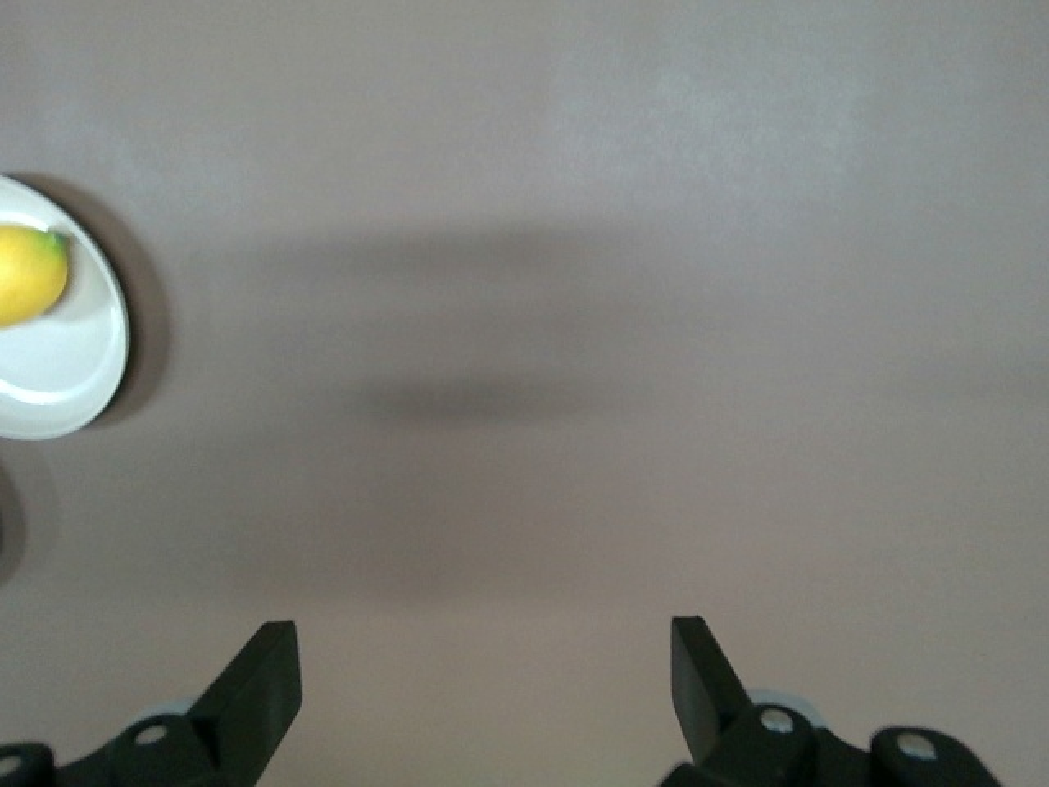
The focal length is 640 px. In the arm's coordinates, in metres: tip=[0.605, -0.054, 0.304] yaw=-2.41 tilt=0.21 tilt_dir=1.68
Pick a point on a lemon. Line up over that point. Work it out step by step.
Lemon: pixel (28, 272)
Going straight down, the gripper lands at: (561, 357)
Gap right in the image ~ -0.359 m
Gap up in the image ~ 0.067 m
Image right, in the arm's axes = (cos(yaw), sin(yaw)) = (cos(-2.41), sin(-2.41)) = (-0.744, -0.668)
Image up, in the arm's axes = (-sin(yaw), cos(yaw)) = (0.668, -0.744)
Move = gap right * image right + gap up * image up = -0.359 * (-0.744, -0.668) + 0.067 * (0.668, -0.744) = (0.312, 0.190) m
Target = tip + move = (0.605, -0.054) + (0.312, 0.190) = (0.917, 0.136) m
Length of the move = sqrt(0.312**2 + 0.190**2) = 0.365 m
Already lined up (within 0.02 m)? 0.365 >= 0.02, so no
